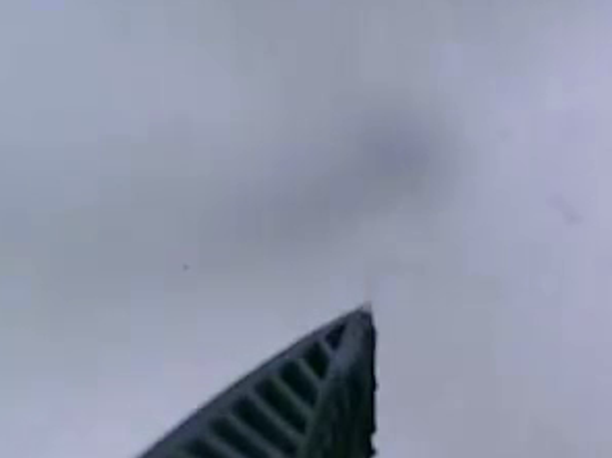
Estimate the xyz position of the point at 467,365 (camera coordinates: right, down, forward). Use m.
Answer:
(0.033, 0.028, 0.189)

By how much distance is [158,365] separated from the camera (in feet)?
0.684

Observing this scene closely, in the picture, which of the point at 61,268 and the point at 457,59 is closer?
the point at 457,59

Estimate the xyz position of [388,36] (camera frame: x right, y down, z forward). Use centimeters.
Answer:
(1.6, -3.8, 18.1)

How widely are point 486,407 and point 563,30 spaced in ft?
0.253

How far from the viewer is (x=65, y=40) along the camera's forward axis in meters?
0.200

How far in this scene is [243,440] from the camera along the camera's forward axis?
0.340ft

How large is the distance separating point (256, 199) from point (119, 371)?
5.0 cm

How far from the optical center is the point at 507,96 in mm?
177

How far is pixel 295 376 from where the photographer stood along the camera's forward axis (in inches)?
4.52

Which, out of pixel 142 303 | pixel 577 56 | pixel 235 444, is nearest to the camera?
pixel 235 444

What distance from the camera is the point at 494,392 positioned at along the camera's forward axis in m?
0.188

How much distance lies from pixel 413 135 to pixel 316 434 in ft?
0.295

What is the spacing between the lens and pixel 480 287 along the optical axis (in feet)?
0.608

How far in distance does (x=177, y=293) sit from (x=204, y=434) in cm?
10.2

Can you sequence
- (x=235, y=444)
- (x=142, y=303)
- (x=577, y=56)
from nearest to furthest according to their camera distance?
(x=235, y=444)
(x=577, y=56)
(x=142, y=303)

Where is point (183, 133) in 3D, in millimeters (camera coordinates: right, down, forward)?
(-25, -20, 197)

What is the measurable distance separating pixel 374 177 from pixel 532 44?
0.041 meters

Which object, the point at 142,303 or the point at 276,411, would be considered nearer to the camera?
the point at 276,411

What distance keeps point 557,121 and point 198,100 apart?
73mm

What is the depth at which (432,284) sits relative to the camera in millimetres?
188

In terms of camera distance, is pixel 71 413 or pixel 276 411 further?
pixel 71 413

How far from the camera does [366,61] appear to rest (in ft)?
0.601
